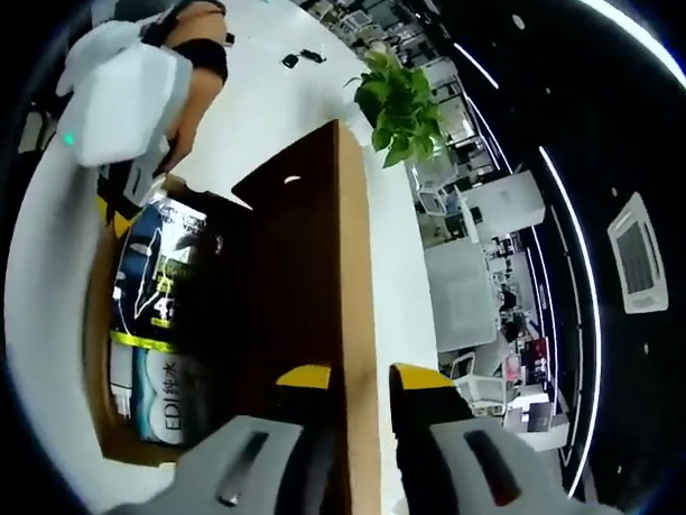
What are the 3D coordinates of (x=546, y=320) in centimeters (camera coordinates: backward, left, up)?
(-374.4, -460.5, -144.1)

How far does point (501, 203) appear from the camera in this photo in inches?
161.64

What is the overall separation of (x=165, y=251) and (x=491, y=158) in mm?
6094

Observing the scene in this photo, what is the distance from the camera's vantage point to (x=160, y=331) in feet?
0.586

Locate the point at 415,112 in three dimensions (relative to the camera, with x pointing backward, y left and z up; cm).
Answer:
(-50.0, -18.0, 36.9)

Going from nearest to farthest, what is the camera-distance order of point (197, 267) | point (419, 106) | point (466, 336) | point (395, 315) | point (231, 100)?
point (197, 267) < point (231, 100) < point (419, 106) < point (395, 315) < point (466, 336)

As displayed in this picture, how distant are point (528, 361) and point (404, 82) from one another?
3234mm

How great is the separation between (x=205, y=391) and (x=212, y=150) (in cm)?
36.1

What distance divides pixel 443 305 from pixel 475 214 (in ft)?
14.441

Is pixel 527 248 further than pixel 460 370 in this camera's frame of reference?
Yes

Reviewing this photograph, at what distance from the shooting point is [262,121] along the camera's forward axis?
0.437 metres

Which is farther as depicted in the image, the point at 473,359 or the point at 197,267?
the point at 473,359

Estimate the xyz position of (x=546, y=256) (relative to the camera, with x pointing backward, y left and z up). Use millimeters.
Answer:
(-3821, -4519, 30)

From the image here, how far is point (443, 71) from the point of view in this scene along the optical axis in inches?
177.59

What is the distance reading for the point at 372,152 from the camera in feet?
2.759

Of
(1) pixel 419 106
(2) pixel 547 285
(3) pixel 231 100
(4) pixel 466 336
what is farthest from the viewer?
(2) pixel 547 285

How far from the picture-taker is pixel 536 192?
357.8 cm

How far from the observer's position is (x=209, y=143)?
32.6 centimetres

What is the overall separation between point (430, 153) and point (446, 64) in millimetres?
6651

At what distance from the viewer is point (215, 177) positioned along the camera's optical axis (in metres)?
0.331

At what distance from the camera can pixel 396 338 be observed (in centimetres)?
62.2

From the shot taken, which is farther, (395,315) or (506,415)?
(506,415)

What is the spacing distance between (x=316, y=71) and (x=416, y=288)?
911 mm
